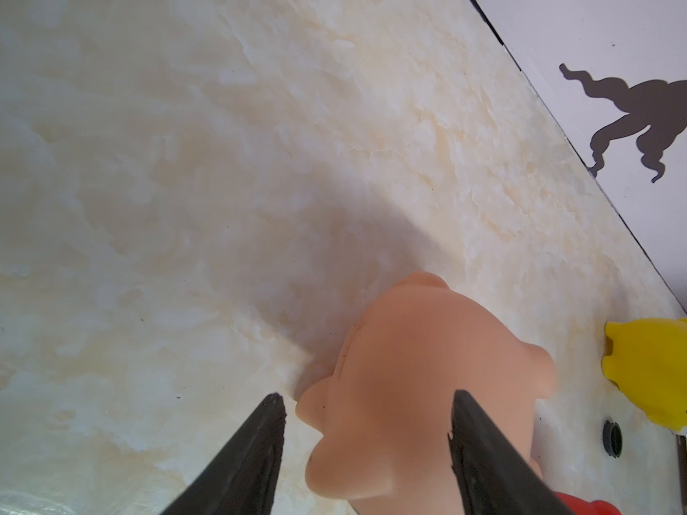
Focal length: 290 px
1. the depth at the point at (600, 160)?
Roughly 432 millimetres.
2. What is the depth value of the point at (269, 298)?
I'd estimate 179 millimetres.
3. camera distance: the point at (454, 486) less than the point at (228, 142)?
Yes
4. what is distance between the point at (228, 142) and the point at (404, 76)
It's about 169 millimetres.
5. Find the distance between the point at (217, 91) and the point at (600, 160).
My estimate is 557 millimetres.
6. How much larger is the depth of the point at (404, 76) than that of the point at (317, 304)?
My estimate is 59 millimetres.
